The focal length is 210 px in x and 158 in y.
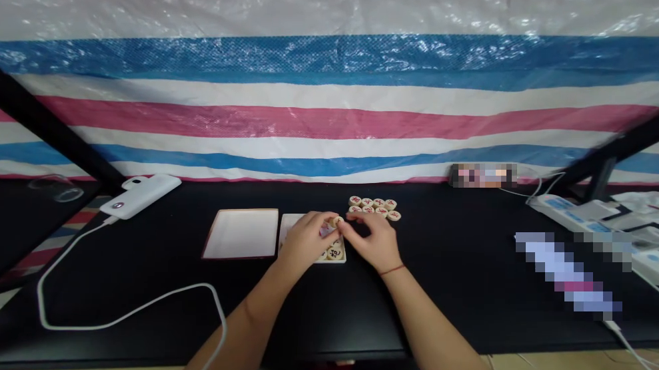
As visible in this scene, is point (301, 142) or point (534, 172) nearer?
point (301, 142)

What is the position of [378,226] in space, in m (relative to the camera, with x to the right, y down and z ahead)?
(0.076, 0.086, 0.354)

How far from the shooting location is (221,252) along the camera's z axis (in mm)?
382

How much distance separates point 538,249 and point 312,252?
0.453m

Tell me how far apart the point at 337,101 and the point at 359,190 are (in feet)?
1.272

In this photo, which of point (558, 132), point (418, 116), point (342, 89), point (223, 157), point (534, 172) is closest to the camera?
point (342, 89)

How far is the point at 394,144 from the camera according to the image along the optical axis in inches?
16.78

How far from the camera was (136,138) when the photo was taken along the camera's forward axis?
0.354 metres

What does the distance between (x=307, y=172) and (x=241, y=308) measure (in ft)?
1.023

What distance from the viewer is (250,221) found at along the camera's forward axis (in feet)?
1.406

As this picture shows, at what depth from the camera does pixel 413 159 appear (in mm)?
499

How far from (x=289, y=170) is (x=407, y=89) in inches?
11.37

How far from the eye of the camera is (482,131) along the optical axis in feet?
1.380

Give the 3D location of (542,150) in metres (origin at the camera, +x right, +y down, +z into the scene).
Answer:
(0.509, -0.114, 0.547)

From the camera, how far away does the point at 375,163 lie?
18.60 inches

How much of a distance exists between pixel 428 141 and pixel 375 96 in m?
0.181

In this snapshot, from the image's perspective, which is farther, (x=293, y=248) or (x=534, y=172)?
(x=534, y=172)

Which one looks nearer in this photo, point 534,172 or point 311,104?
point 311,104

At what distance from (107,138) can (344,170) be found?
18.94 inches

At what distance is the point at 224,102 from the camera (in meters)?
0.322

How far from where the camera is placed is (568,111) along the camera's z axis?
427 millimetres

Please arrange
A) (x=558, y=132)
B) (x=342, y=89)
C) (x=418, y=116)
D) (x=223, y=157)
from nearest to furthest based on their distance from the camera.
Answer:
1. (x=342, y=89)
2. (x=418, y=116)
3. (x=223, y=157)
4. (x=558, y=132)

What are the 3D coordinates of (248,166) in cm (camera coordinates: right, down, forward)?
(-17.8, -5.5, 44.5)
